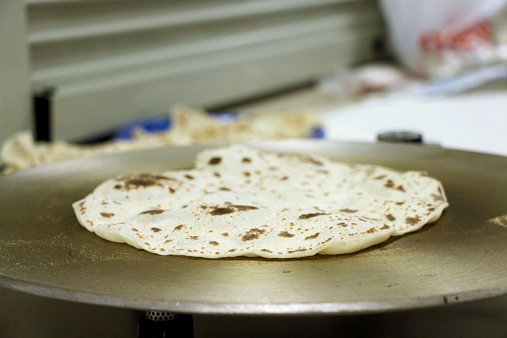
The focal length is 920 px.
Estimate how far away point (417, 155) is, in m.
0.808
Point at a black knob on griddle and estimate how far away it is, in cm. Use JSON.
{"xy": [400, 137], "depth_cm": 90.8}
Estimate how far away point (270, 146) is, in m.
0.871
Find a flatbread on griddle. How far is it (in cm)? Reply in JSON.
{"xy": [260, 205], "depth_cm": 69.6}
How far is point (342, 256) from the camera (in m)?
0.605
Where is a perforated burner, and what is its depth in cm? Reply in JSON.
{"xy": [160, 315], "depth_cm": 55.4}
